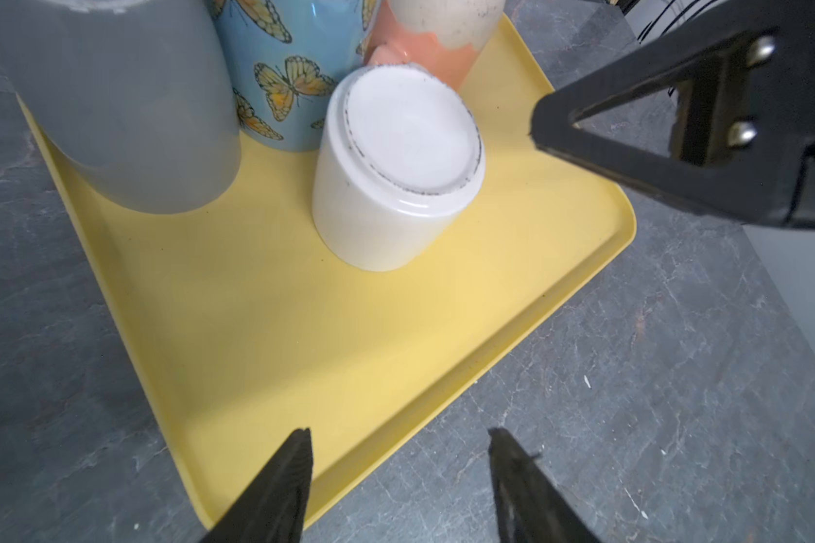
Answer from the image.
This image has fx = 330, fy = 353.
Considering the cream-and-orange mug at x=437, y=15 and the blue butterfly mug at x=286, y=45, which is farther from the gripper's fingertip position?
Options: the blue butterfly mug | the cream-and-orange mug
-> the cream-and-orange mug
Is the cream-and-orange mug at x=437, y=15 farther from the camera than the grey mug at x=104, y=87? Answer farther if so, closer if not.
Options: farther | closer
-> farther
To get to the blue butterfly mug at x=286, y=45 in this view, which way must the grey mug at x=104, y=87 slide, left or right?
Options: left | right
-> right
